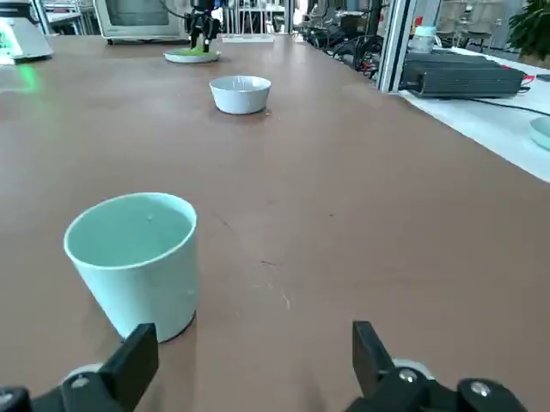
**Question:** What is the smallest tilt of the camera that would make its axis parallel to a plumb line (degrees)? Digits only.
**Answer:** 57

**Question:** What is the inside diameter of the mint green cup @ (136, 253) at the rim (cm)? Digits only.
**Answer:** 7.3

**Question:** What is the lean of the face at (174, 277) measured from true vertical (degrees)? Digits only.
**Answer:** 7

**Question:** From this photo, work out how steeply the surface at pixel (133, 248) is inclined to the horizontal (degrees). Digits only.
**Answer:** 88

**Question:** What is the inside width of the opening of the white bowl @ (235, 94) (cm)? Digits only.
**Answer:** 10.6

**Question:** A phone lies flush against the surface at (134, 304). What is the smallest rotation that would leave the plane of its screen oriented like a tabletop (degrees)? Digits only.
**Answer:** 83

